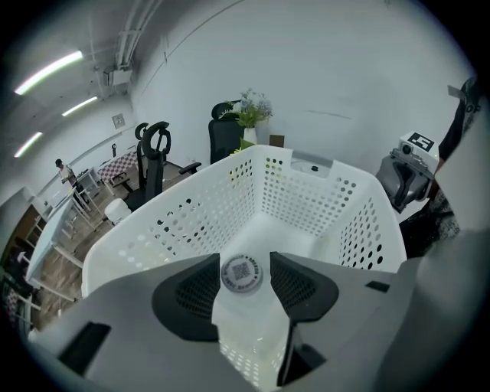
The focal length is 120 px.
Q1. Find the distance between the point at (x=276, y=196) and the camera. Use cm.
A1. 29.1 cm

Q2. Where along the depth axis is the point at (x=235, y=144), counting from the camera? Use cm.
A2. 101.6 cm

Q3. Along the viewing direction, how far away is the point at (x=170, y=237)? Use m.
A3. 0.147 m

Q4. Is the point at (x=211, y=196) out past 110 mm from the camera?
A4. yes

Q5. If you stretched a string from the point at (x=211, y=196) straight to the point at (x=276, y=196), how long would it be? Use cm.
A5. 17.0 cm

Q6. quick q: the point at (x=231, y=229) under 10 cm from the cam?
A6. no

